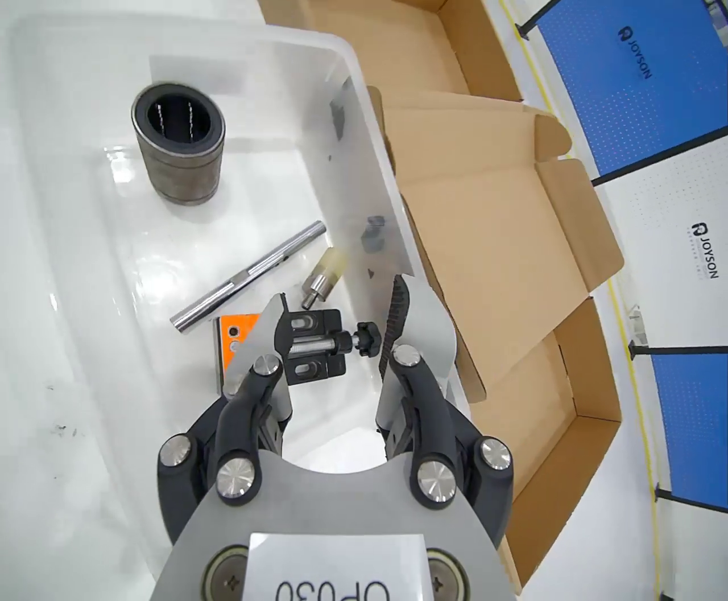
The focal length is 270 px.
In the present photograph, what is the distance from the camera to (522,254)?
0.322 m

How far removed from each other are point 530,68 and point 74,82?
278.6cm

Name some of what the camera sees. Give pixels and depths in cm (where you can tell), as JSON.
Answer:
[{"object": "black screw clamp", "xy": [316, 349]}, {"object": "grey cylindrical sleeve", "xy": [177, 151], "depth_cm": 16.0}, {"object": "steel rod", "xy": [249, 277], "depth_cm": 22.9}, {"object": "small cream-tipped pin", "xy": [323, 275], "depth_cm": 24.4}, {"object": "clear plastic bin", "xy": [364, 112]}, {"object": "open cardboard box", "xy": [500, 227], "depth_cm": 31.3}]

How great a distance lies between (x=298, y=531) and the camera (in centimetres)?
5.4

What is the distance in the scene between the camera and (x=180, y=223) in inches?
8.50

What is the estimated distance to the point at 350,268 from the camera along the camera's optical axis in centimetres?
25.4

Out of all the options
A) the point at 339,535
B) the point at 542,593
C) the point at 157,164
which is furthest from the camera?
the point at 542,593

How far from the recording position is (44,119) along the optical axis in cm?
17.9

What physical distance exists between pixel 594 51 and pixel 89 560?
307.3 cm

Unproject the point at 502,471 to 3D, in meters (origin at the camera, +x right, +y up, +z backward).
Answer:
(0.039, -0.043, -0.067)

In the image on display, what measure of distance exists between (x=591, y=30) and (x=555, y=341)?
2637 millimetres

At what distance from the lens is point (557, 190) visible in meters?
0.363

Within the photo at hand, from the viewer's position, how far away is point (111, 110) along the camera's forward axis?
18.6 centimetres

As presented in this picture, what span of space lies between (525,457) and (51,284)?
0.532m

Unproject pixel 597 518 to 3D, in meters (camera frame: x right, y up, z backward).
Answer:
(1.487, -1.283, -1.464)

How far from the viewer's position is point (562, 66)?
1.841 metres

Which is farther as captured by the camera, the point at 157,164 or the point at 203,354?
the point at 203,354

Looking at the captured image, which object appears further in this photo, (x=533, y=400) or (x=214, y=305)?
(x=533, y=400)
